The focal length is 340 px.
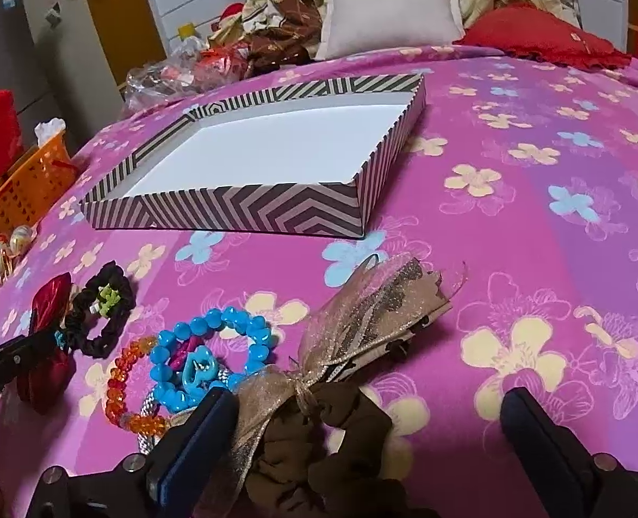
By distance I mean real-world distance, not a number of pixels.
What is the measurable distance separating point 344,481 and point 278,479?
0.022 m

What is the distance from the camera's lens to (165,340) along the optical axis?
14.9 cm

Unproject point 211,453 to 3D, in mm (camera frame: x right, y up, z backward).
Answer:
(-34, -57, -85)

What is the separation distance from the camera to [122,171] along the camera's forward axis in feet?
1.163

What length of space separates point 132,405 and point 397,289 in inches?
5.71

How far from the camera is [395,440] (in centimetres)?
10.4

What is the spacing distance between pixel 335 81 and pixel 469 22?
2.526 feet

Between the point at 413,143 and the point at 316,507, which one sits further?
the point at 413,143

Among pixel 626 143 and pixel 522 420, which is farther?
pixel 626 143

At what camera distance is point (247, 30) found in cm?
86.2

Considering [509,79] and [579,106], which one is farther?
[509,79]

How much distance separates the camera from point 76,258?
293 mm

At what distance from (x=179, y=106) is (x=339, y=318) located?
823 mm

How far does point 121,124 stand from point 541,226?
101.3 cm

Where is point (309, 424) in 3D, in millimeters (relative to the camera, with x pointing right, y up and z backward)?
(-4, -56, -105)

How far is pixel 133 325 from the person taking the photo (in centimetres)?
18.8

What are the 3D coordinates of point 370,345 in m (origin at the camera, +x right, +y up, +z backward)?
(0.017, -0.030, -0.111)

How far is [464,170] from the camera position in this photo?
21.6 centimetres

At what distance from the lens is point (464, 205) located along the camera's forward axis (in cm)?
18.8

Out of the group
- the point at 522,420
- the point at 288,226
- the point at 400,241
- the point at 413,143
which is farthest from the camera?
the point at 413,143

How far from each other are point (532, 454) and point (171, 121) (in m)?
0.747

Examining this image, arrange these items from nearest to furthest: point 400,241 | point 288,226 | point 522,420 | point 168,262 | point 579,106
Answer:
point 522,420, point 400,241, point 288,226, point 168,262, point 579,106

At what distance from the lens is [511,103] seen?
30.3 cm
